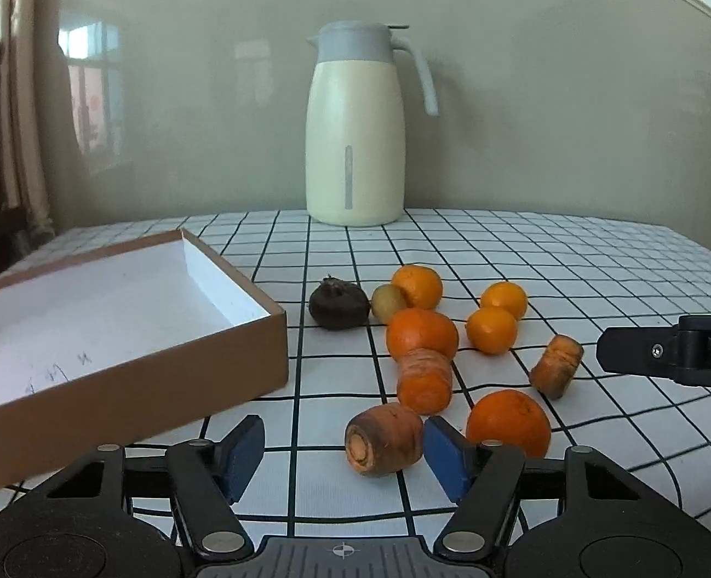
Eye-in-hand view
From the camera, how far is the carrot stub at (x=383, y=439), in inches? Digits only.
6.1
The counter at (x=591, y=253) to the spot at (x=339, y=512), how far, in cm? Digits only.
46.3
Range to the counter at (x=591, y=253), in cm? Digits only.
46.2
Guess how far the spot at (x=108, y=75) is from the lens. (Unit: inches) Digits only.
20.5
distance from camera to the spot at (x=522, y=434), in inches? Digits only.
5.9
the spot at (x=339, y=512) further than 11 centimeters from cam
yes
